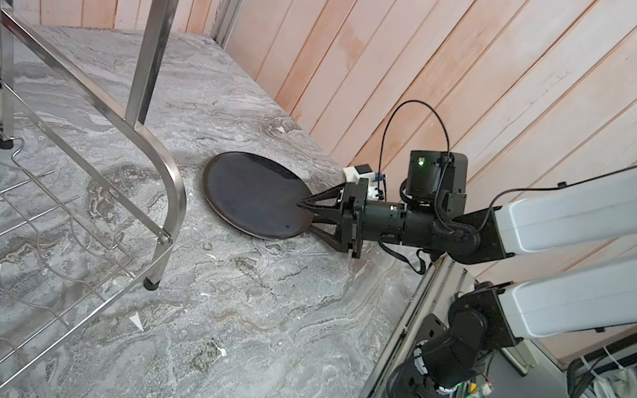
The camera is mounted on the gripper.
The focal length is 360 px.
Of point [191, 251] and point [327, 32], the more remote from the camera is point [327, 32].
The distance between the lens and point [425, 397] is 47 cm.
The actual distance between point [425, 397] and point [441, 344] is close to 7 cm.
The depth of point [441, 344] is 48 cm.
Looking at point [168, 137] and point [514, 249], what sits nearer the lens is point [514, 249].
The image puts point [618, 74] at a depth of 64 cm.
